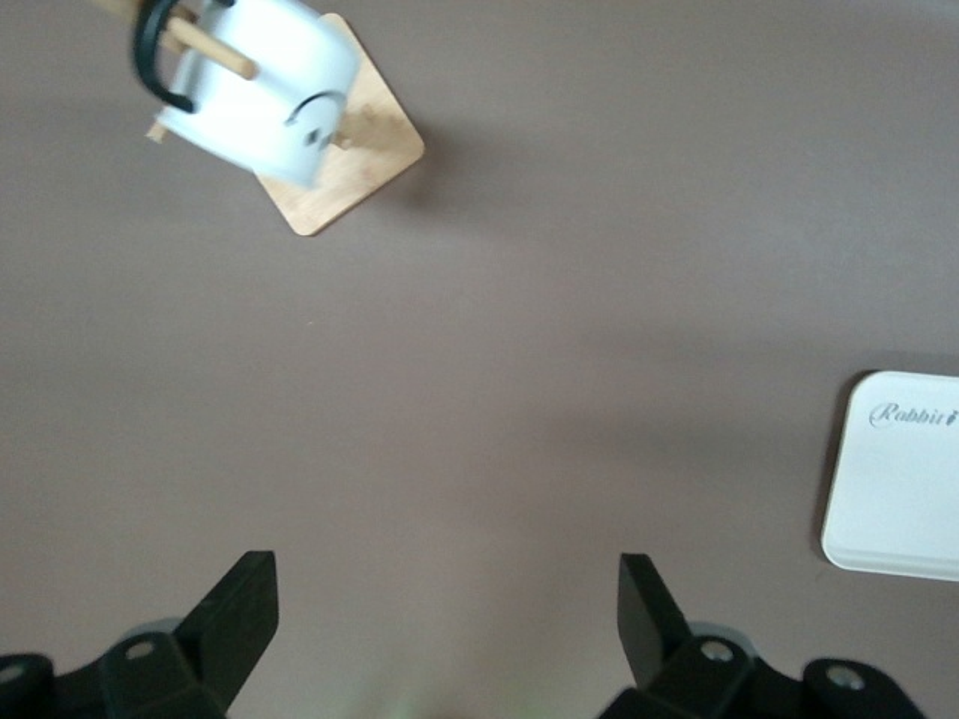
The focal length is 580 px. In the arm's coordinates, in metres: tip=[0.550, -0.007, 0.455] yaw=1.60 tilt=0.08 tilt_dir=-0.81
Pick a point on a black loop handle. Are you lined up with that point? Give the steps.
Black loop handle: pixel (147, 33)
Spot straight below the gripper: (499, 364)
Gap right in the picture ≈ -0.158 m
Gap up in the picture ≈ 0.209 m
Picture right, in the arm's axes = (cos(yaw), sin(yaw)) = (cos(1.60), sin(1.60)) = (-0.029, 1.000)
Picture up, in the arm's axes = (-sin(yaw), cos(yaw)) = (-1.000, -0.029)
Move = gap right * picture right + gap up * picture up = -0.158 * (-0.029, 1.000) + 0.209 * (-1.000, -0.029) = (-0.204, -0.164) m
Goal = tip + move = (0.550, -0.007) + (-0.204, -0.164) = (0.346, -0.171) m
Distance to move = sqrt((-0.204)^2 + (-0.164)^2) = 0.262 m
Lined up (within 0.02 m)? 0.262 >= 0.02, so no
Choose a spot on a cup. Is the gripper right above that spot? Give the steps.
Cup: pixel (271, 123)
Spot straight below the gripper: (499, 364)
Gap right in the picture ≈ -0.114 m
Gap up in the picture ≈ 0.174 m
Picture right, in the arm's axes = (cos(yaw), sin(yaw)) = (cos(1.60), sin(1.60)) = (-0.029, 1.000)
Picture up, in the arm's axes = (-sin(yaw), cos(yaw)) = (-1.000, -0.029)
Move = gap right * picture right + gap up * picture up = -0.114 * (-0.029, 1.000) + 0.174 * (-1.000, -0.029) = (-0.171, -0.119) m
Goal = tip + move = (0.550, -0.007) + (-0.171, -0.119) = (0.379, -0.126) m
Distance to move = sqrt((-0.171)^2 + (-0.119)^2) = 0.208 m
Lined up (within 0.02 m)? 0.208 >= 0.02, so no
